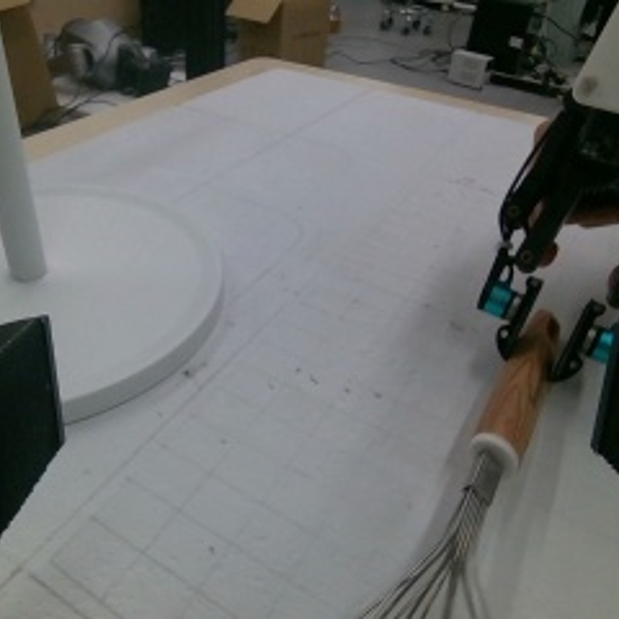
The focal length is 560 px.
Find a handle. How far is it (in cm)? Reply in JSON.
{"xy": [509, 421], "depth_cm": 21.5}
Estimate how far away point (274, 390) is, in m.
0.258
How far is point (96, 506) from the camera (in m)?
0.204
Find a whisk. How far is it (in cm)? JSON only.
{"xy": [437, 581], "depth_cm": 19.0}
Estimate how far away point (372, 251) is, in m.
0.365
